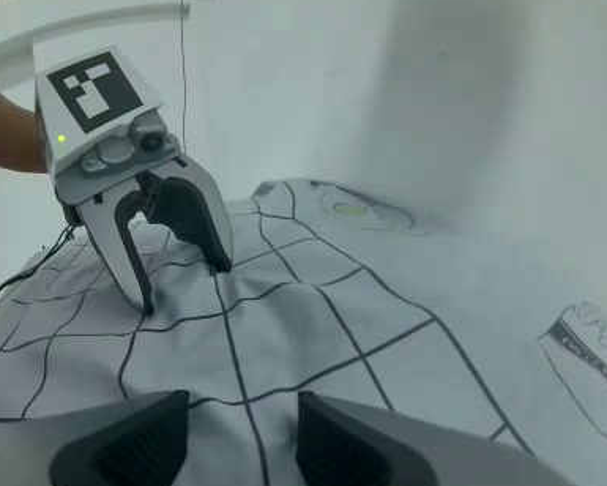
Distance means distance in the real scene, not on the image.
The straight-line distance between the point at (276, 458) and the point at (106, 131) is 21.7cm.
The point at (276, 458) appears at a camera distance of 8.7cm.
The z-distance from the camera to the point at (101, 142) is 12.5cm.
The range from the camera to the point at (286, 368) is 12.7cm.
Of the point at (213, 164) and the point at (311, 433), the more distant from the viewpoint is the point at (213, 164).
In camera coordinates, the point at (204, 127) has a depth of 98.5cm.
